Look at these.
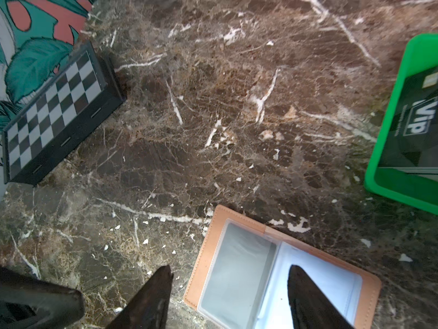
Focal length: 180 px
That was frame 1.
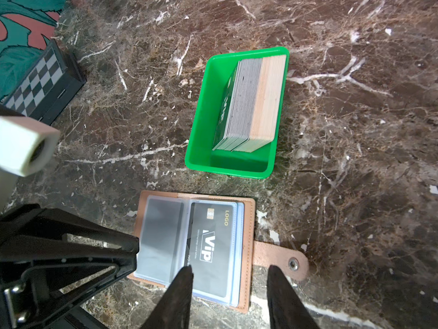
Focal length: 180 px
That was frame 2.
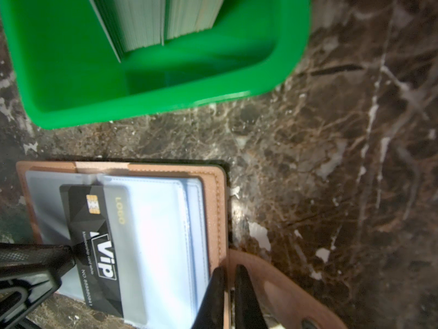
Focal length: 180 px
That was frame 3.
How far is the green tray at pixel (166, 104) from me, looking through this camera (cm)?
Its depth is about 4.9 cm.
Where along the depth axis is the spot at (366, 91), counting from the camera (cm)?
6.4 cm, roughly.
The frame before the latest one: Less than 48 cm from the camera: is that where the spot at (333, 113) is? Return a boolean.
true
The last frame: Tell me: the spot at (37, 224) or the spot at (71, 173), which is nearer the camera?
Should be the spot at (71, 173).
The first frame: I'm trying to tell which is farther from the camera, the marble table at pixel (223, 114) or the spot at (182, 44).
My answer is the spot at (182, 44).
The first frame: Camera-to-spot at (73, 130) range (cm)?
I'd say 32.1 cm.
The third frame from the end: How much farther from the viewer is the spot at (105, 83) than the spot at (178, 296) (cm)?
Looks like 8.7 cm.
